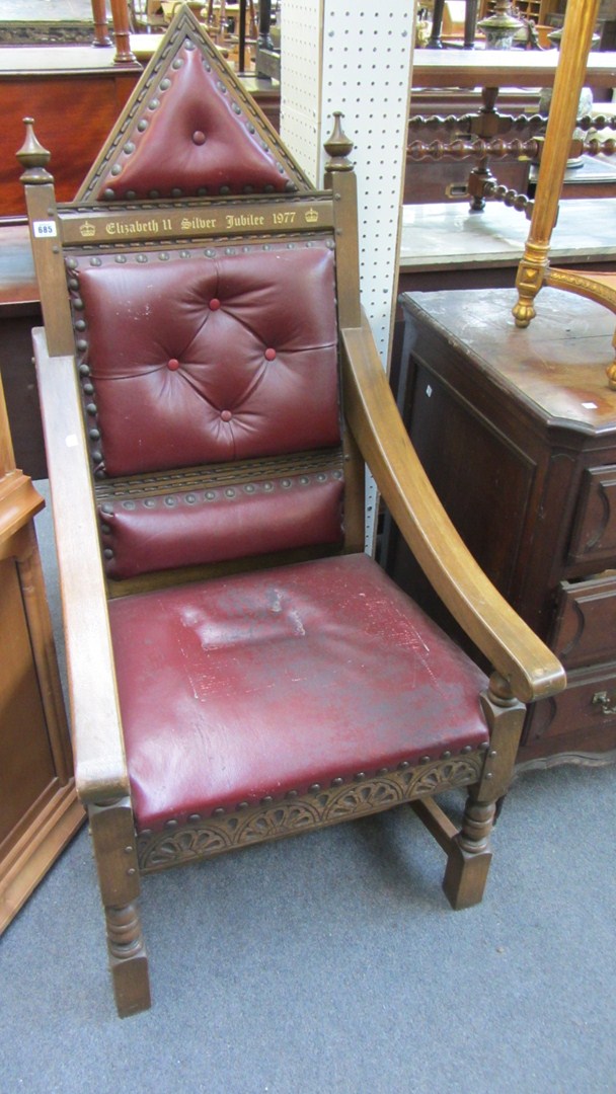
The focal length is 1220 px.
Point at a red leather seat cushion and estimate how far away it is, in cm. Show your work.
Location: (284, 686)
Edge pixels: (123, 706), (470, 663)
Size in pixels = √((470 − 123)² + (706 − 663)²) = 350 px
Physical size ≈ 53.1 cm
Depth = focal length × physical size / size in pixels = 1220 × 53.1 / 350 = 185.1 cm
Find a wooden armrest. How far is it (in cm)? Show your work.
Location: (82, 584)
Edge pixels: (40, 328), (105, 797)
Size in pixels = √((105 − 40)² + (797 − 328)²) = 473 px
Physical size ≈ 68.5 cm
Depth = focal length × physical size / size in pixels = 1220 × 68.5 / 473 = 176.7 cm
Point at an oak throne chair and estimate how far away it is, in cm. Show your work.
Location: (241, 515)
Edge pixels: (172, 24), (310, 829)
Size in pixels = √((310 − 172)² + (829 − 24)²) = 817 px
Physical size ≈ 129.2 cm
Depth = focal length × physical size / size in pixels = 1220 × 129.2 / 817 = 192.9 cm
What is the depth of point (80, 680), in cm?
167.7
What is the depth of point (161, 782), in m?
1.696
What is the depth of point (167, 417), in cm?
199.7
